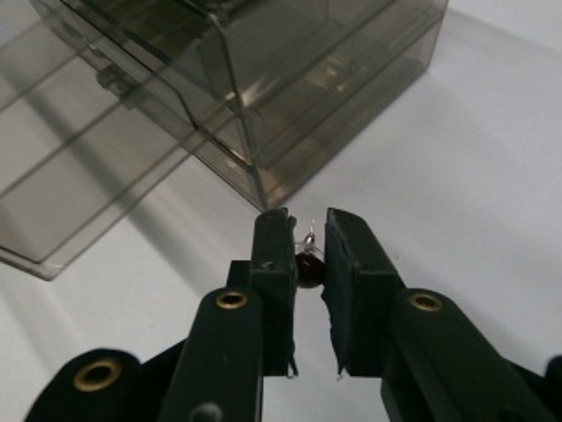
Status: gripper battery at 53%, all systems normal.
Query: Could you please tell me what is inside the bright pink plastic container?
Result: The plastic container is actually a see-through smoky grey-brown, not bright pink.
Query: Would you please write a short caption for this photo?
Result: A robotic gripper holds a tiny dark object beside a tinted plastic case.
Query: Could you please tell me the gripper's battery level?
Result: The gripper's battery level is 53%.
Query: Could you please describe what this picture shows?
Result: A black two-fingered gripper is positioned around a small dark reddish-brown object with a thin metallic tip, next to a transparent smoky plastic container on a white surface.
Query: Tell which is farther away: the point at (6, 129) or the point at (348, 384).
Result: the point at (6, 129)
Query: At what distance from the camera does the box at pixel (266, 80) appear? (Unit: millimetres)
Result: 125 millimetres
